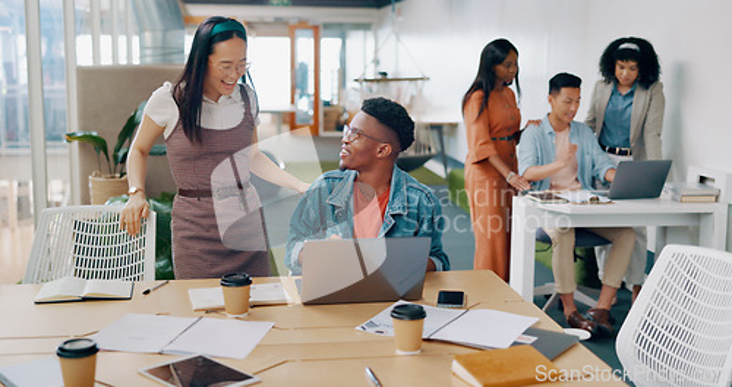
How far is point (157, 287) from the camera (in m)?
2.16
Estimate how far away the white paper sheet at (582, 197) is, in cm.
376.9
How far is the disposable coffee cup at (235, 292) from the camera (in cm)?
190.5
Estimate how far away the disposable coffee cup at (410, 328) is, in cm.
165.9
